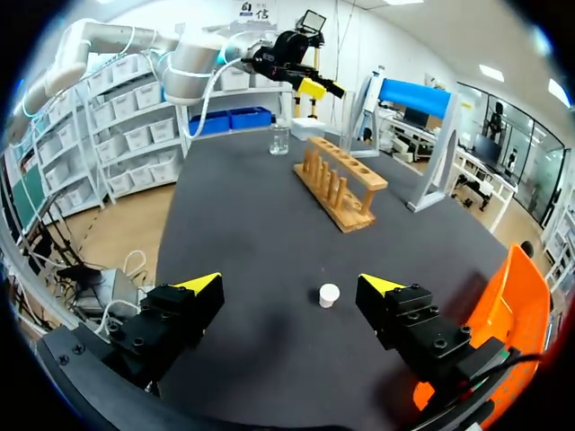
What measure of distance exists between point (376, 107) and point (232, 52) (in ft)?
1.427

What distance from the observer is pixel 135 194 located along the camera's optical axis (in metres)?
1.754

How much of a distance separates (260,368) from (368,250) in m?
0.214

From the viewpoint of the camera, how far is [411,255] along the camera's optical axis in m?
0.248

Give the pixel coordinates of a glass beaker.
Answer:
(278,137)

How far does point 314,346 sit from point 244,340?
0.070 metres

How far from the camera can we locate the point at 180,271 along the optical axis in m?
0.219

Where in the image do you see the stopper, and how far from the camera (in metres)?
(330,294), 0.181 metres

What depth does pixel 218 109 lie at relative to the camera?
2.021 meters

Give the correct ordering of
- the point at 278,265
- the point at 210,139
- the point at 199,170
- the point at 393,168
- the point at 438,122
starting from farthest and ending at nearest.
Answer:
the point at 438,122 > the point at 210,139 > the point at 393,168 > the point at 199,170 > the point at 278,265

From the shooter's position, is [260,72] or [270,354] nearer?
[270,354]

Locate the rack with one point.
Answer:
(340, 183)

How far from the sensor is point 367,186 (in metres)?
0.263

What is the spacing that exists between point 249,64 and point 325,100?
8.157 ft

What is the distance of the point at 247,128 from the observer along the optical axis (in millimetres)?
1768

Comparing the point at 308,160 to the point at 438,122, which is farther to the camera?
the point at 438,122

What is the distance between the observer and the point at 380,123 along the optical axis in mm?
2757

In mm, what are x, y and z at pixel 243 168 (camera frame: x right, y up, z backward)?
(-125, 109, -481)

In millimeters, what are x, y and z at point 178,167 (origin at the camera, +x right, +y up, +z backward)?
(-1267, 476, -1823)

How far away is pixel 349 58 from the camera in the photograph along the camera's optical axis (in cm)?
206.3
